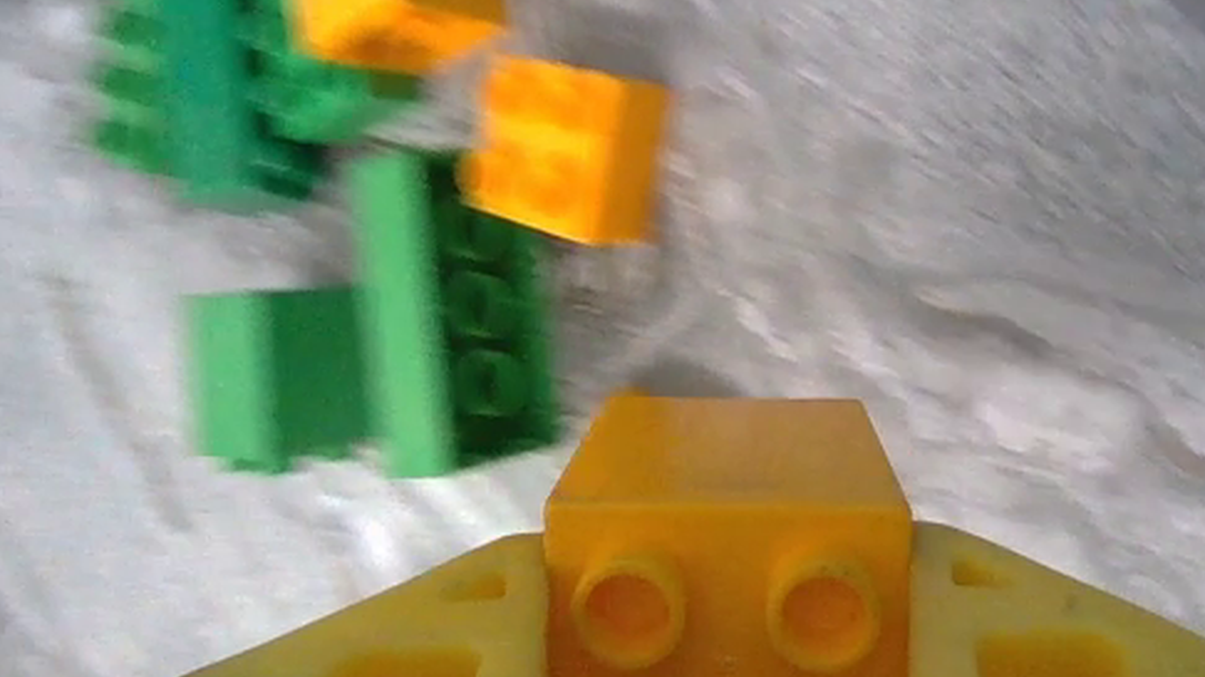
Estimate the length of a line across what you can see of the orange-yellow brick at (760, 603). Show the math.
Actual span ≈ 2.8 cm
Opposite edges: (551, 603), (906, 603)
Span in the image = 906 - 551 = 355 px
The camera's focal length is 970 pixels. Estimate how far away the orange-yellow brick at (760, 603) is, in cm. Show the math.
Distance from the camera = focal length · actual span / span in the image = 970 · 2.8 / 355 = 7.7 cm
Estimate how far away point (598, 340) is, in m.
0.201
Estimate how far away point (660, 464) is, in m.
0.094
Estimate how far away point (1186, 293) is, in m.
0.139
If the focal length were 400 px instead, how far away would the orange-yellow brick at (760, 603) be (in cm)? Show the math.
Distance from the camera = focal length · actual span / span in the image = 400 · 2.8 / 355 = 3.2 cm
